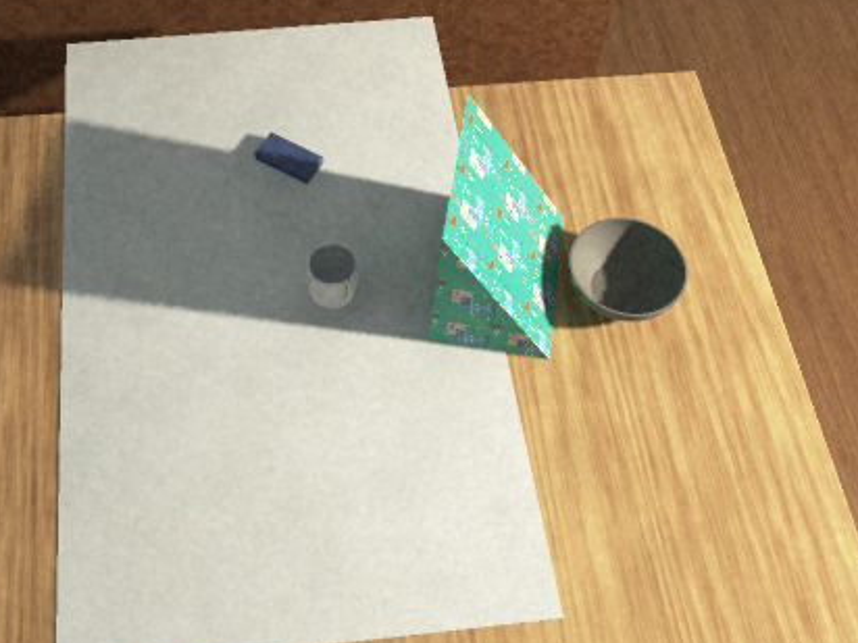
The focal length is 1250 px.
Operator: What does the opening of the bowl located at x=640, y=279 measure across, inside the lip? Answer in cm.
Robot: 10.1
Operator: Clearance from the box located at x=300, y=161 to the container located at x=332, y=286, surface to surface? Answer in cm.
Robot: 10.0
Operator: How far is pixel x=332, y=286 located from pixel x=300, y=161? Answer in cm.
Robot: 16.9
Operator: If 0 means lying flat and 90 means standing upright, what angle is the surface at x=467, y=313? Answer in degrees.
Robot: 90
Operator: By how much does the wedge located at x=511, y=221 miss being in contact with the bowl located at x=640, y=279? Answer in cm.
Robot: 2.0
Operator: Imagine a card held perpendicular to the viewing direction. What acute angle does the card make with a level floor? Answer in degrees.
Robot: 31
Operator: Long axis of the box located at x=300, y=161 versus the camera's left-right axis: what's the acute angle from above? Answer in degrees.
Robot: 29
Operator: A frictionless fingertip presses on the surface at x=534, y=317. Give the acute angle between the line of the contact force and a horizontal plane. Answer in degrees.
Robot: 34
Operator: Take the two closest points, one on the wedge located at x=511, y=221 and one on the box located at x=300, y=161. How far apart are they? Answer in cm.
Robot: 13.3
